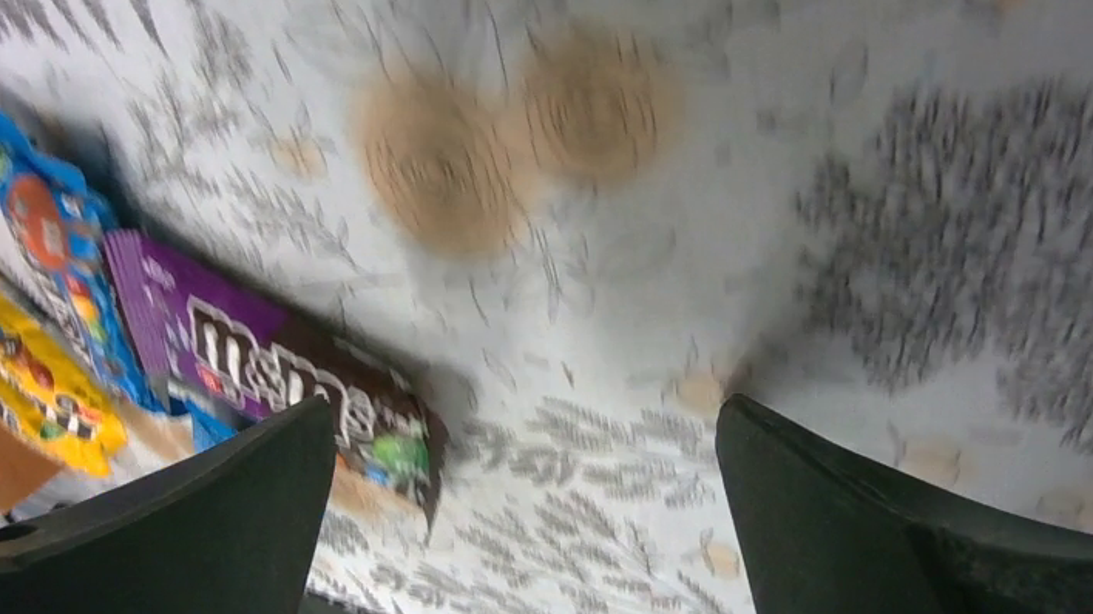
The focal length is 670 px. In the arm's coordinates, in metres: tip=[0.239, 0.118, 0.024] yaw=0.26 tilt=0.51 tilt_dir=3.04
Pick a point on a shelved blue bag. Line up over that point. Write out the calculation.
Shelved blue bag: at (60, 216)
Spot straight below the gripper: (567, 348)
Error right in the image ≈ -0.163 m
Error up in the image ≈ 0.004 m
Image right, in the arm's axes = (cos(yaw), sin(yaw)) = (cos(0.26), sin(0.26)) = (0.966, 0.257)
Image up, in the arm's axes = (-sin(yaw), cos(yaw)) = (-0.257, 0.966)
Move = error right · image right + error up · image up = -0.163 · (0.966, 0.257) + 0.004 · (-0.257, 0.966) = (-0.158, -0.038) m
Goal = tip + move = (0.239, 0.118) + (-0.158, -0.038) = (0.081, 0.080) m
Length of the move = √((-0.158)² + (-0.038)²) = 0.163 m
Lined up already (within 0.02 m)? 0.163 ≥ 0.02, so no
